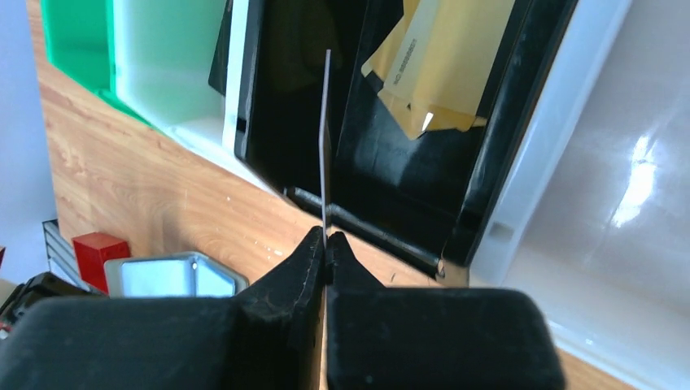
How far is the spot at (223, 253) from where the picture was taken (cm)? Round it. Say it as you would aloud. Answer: thirty-four centimetres
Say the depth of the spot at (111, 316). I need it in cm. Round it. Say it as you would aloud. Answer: three centimetres
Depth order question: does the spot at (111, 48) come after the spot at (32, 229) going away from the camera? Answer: nope
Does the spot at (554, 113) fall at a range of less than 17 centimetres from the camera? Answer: yep
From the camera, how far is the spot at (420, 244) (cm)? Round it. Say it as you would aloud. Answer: seventeen centimetres
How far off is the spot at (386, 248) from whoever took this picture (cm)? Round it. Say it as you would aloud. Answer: eighteen centimetres
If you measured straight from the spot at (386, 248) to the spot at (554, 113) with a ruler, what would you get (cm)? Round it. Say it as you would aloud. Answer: eleven centimetres
